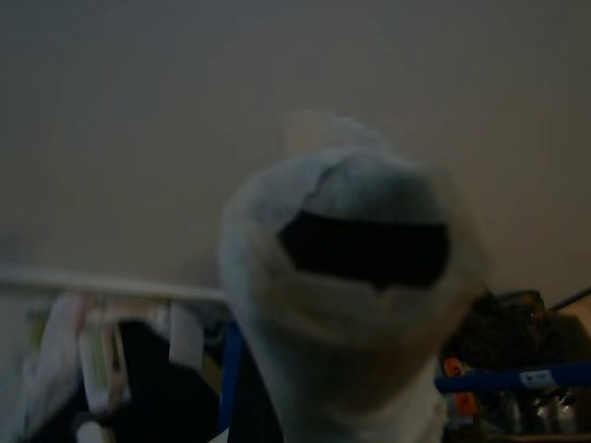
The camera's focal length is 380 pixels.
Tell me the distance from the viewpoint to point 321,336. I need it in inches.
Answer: 3.4 in
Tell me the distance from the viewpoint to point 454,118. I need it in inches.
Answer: 18.4 in
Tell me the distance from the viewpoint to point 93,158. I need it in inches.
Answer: 18.2 in
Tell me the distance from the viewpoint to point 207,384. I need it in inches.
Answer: 27.7 in
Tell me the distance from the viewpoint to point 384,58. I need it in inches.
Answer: 15.8 in
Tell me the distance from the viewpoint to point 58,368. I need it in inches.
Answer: 25.0 in
